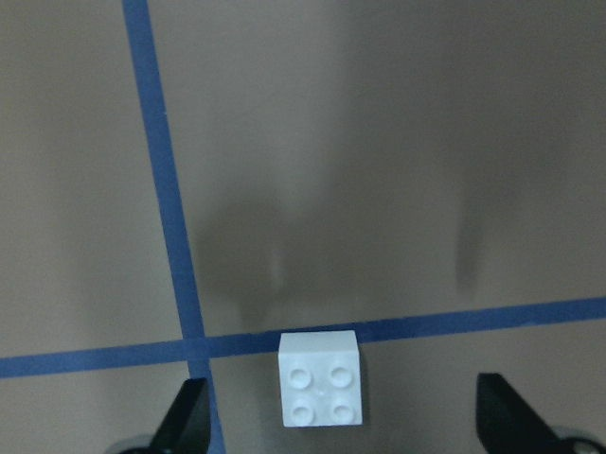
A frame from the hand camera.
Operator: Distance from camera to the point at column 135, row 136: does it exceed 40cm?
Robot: no
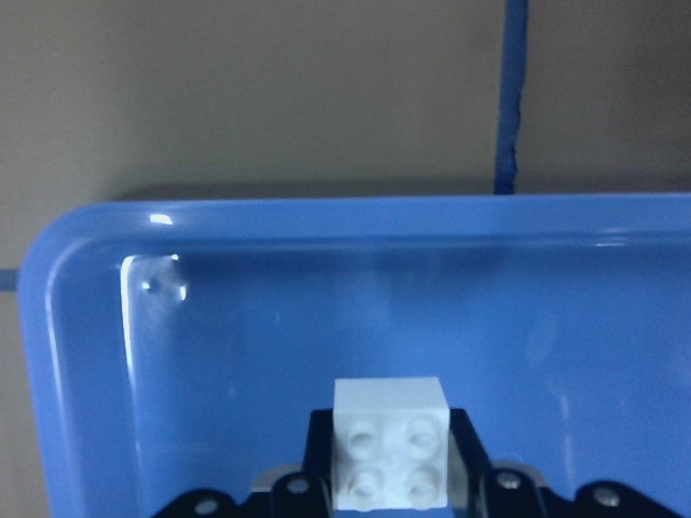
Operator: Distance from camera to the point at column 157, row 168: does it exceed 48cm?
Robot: no
